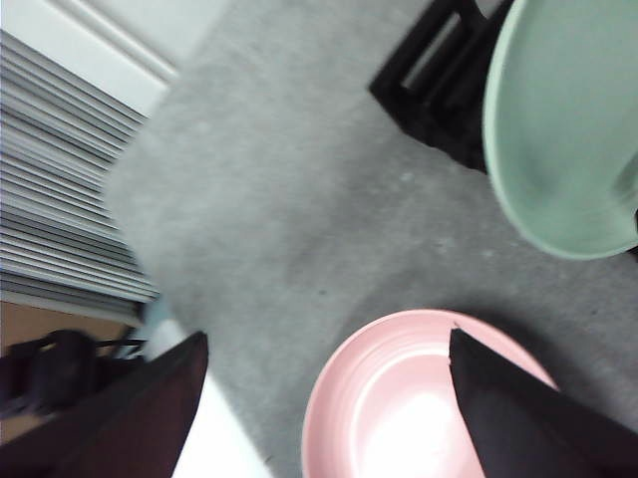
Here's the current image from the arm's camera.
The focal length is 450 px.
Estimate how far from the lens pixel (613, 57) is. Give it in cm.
25.2 cm
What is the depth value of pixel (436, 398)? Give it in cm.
34.0 cm
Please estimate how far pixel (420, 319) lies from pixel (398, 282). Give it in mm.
61 mm
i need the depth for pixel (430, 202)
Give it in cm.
40.5 cm
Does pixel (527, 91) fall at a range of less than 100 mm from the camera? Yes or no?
no
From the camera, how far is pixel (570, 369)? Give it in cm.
30.7 cm
